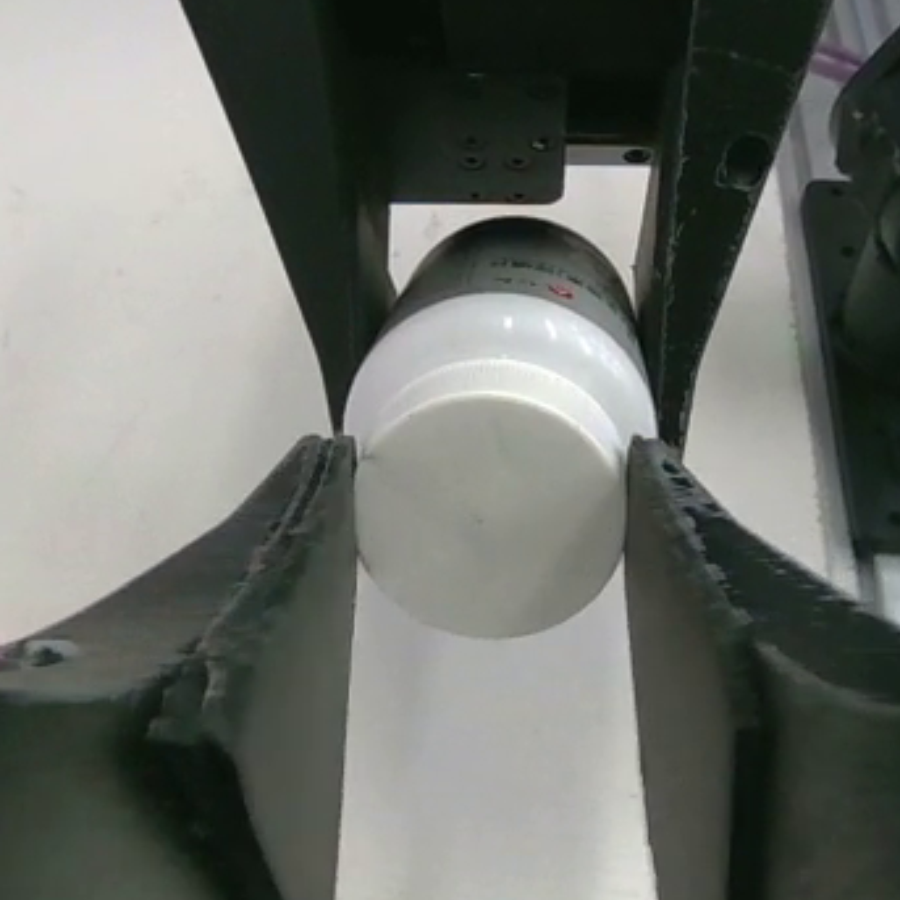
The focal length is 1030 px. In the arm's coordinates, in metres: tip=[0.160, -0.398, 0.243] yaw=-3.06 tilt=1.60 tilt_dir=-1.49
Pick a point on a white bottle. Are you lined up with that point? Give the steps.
White bottle: at (499, 402)
Going straight down, the gripper lands at: (497, 465)
Offset right in the picture ≈ 0.000 m
Offset up in the picture ≈ 0.000 m
Picture right, in the arm's axes = (cos(yaw), sin(yaw)) = (cos(-3.06), sin(-3.06)) = (-0.997, -0.082)
Picture up, in the arm's axes = (-sin(yaw), cos(yaw)) = (0.082, -0.997)
Move = offset right · picture right + offset up · picture up = 0.000 · (-0.997, -0.082) + 0.000 · (0.082, -0.997) = (0.000, 0.000) m
Goal = tip + move = (0.160, -0.398) + (0.000, 0.000) = (0.160, -0.398) m
Length of the move = √(0.000² + 0.000²) = 0.000 m
Lined up (within 0.02 m)? 0.000 < 0.02, so yes
